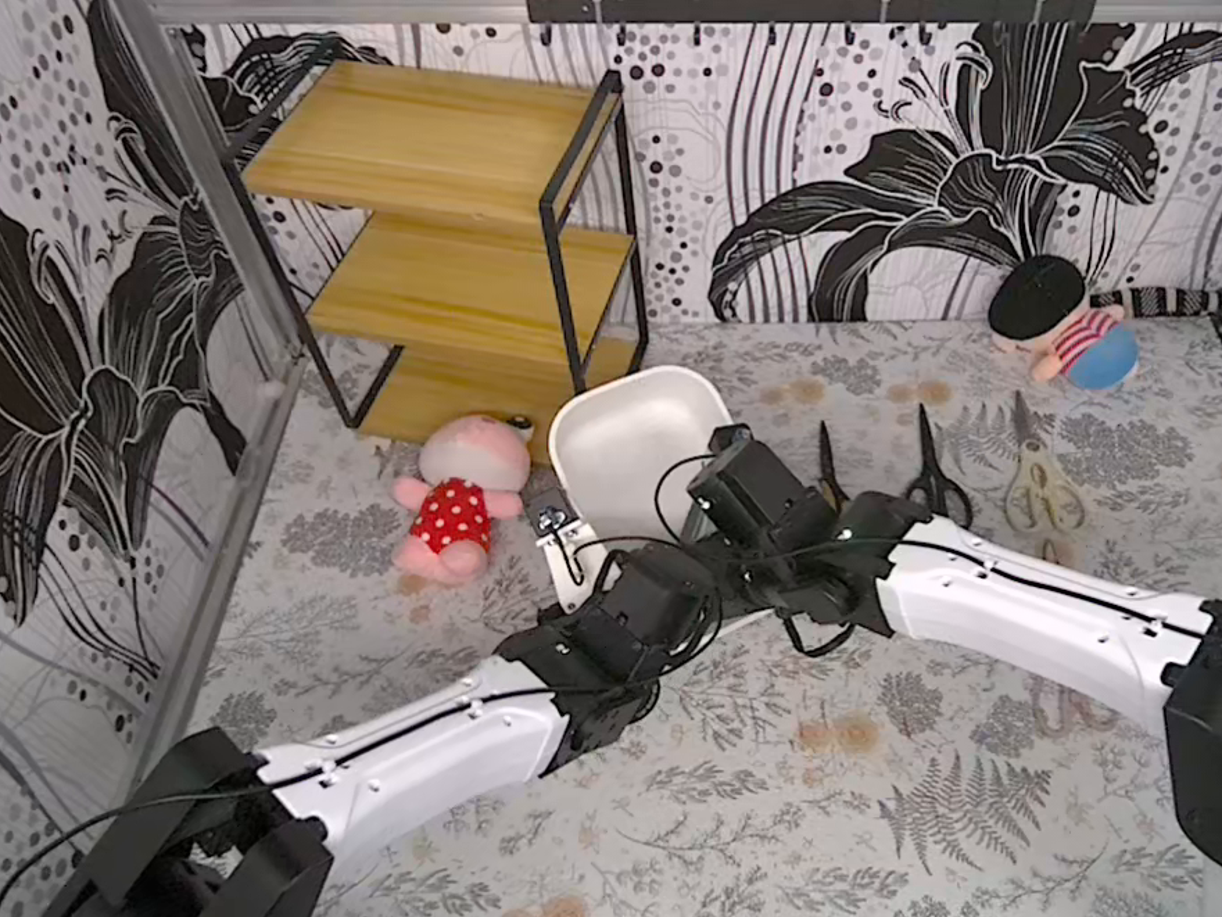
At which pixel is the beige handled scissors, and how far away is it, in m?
(1034, 497), 1.067 m
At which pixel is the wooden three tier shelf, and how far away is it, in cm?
(439, 249), 106.8 cm
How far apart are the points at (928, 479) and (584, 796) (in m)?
0.48
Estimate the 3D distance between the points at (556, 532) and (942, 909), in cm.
43.9
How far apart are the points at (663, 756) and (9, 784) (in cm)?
52.2
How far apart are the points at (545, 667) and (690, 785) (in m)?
0.32
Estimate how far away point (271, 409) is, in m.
1.23
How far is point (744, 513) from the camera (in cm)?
68.2
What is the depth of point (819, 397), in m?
1.17
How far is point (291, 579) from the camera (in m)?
1.02
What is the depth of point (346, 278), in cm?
106.3
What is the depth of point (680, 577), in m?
0.67
